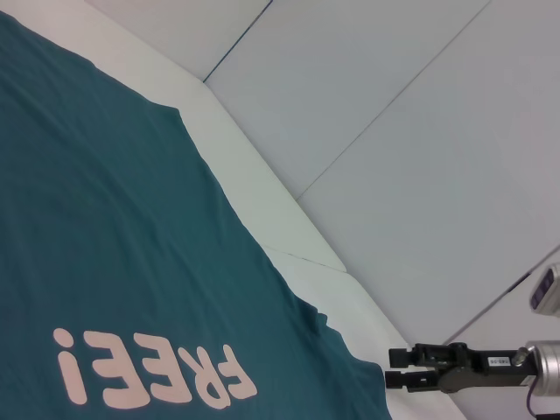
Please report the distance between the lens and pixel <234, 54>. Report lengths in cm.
around 115.0 centimetres
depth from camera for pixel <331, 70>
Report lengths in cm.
around 101.2 centimetres
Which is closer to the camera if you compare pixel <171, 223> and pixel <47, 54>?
pixel <171, 223>
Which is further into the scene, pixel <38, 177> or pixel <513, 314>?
pixel <513, 314>
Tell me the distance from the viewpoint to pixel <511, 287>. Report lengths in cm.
around 80.0 centimetres
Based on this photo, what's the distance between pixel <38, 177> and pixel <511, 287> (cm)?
around 67.4 centimetres
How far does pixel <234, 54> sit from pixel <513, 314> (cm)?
around 74.8 centimetres
